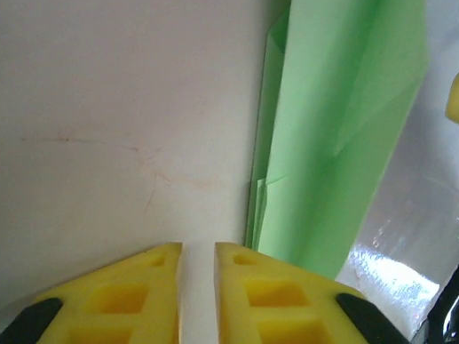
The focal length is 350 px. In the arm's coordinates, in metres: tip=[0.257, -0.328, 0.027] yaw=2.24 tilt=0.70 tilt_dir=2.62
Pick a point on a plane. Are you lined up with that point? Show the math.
Plane: at (335, 95)
Spot straight below the gripper: (180, 247)
Gap right in the image ≈ 0.072 m
Gap up in the image ≈ 0.038 m
Image right, in the arm's axes = (cos(yaw), sin(yaw)) = (cos(2.24), sin(2.24)) = (-0.620, 0.784)
Image up, in the arm's axes = (-sin(yaw), cos(yaw)) = (-0.784, -0.620)
Move = gap right × image right + gap up × image up = 0.072 × (-0.620, 0.784) + 0.038 × (-0.784, -0.620) = (-0.074, 0.033) m
Goal = tip + move = (0.257, -0.328) + (-0.074, 0.033) = (0.183, -0.295) m
Length of the move = √((-0.074)² + 0.033²) = 0.081 m
Lined up (within 0.02 m)? 0.081 ≥ 0.02, so no
